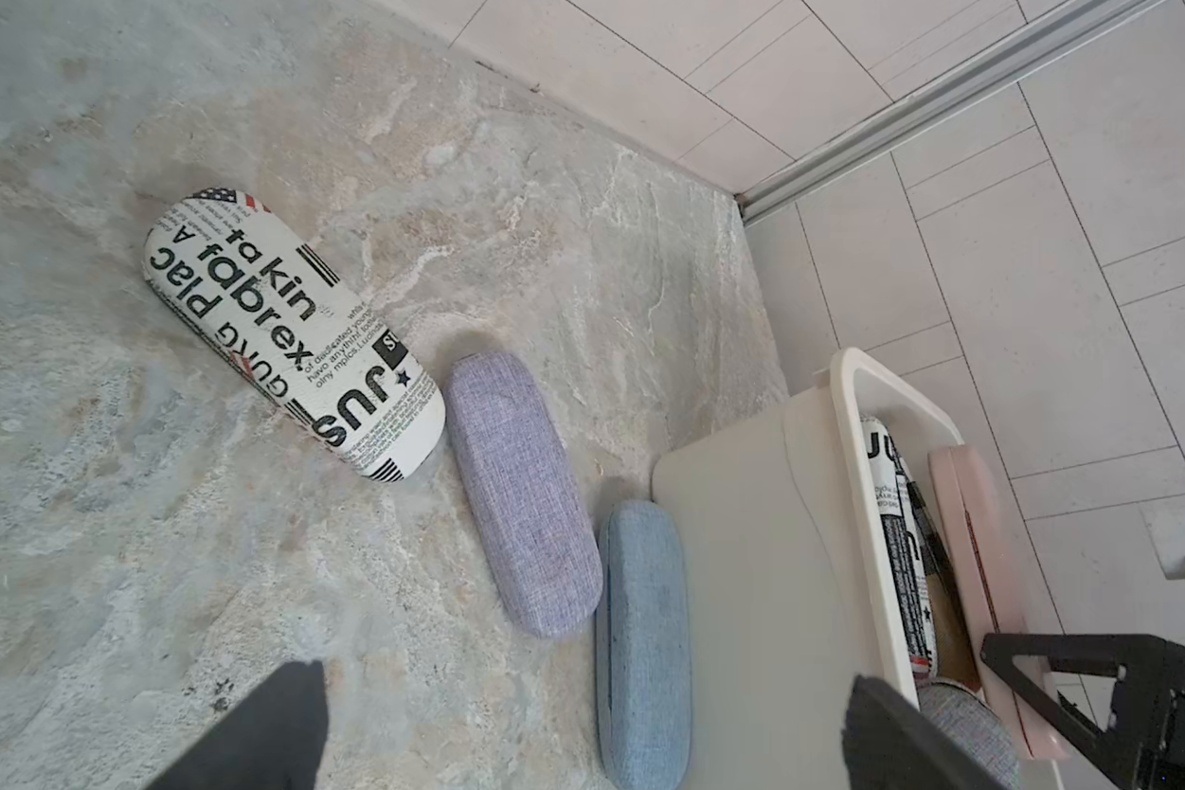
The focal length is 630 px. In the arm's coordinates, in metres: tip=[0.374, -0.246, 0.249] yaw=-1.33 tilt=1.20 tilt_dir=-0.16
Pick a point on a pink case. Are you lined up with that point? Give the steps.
Pink case: at (993, 593)
Going straight down, the gripper lands at: (144, 721)
Gap right in the image: about 0.423 m
Gap up in the image: about 0.070 m
Image right, in the arm's axes = (cos(yaw), sin(yaw)) = (cos(-1.33), sin(-1.33)) = (0.238, -0.971)
Image up, in the arm's axes = (-sin(yaw), cos(yaw)) = (0.971, 0.238)
Move = gap right * image right + gap up * image up = 0.423 * (0.238, -0.971) + 0.070 * (0.971, 0.238) = (0.169, -0.394) m
Goal = tip + move = (0.374, -0.246) + (0.169, -0.394) = (0.543, -0.640) m
Length of the move = sqrt(0.169^2 + (-0.394)^2) = 0.429 m
Lined up (within 0.02 m)? 0.429 >= 0.02, so no
